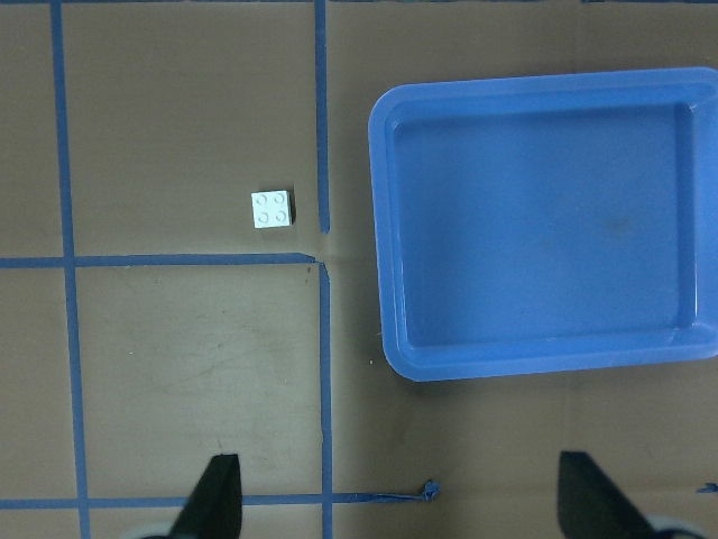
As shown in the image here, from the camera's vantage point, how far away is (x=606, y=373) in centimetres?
51.8

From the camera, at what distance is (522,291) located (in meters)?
0.51

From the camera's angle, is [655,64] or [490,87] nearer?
[490,87]

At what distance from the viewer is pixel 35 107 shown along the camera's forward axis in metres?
0.48

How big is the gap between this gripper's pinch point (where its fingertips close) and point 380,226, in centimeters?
32.1

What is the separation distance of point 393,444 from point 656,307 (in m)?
0.29

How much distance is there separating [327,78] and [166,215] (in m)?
0.20

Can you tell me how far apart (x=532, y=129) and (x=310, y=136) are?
0.689 ft

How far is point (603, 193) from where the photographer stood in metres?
0.50

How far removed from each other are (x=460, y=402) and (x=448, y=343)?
0.06 meters

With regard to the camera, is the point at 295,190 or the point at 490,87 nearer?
the point at 490,87

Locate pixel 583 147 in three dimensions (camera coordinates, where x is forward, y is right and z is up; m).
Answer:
(0.496, 0.212, 0.118)

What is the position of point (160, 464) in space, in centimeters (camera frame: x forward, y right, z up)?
(51.3, -19.8, -19.0)

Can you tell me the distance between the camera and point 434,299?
0.51 meters

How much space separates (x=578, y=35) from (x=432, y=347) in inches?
12.84

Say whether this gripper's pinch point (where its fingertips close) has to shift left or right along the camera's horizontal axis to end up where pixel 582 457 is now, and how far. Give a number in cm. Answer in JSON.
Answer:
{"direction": "right", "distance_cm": 4.7}

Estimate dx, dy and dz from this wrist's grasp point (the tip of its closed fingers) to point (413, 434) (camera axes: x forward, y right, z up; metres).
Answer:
(0.358, 0.039, -0.104)

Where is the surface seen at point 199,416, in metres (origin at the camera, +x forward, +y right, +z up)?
(0.510, -0.159, -0.141)

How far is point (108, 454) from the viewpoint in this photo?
510mm

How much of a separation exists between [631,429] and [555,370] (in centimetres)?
12.0

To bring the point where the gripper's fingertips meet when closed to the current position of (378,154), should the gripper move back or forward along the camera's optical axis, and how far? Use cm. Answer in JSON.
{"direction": "forward", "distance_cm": 30.1}

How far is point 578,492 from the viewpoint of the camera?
0.432 ft

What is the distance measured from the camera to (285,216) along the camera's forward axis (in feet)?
1.61

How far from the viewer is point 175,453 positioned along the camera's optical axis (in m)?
0.51
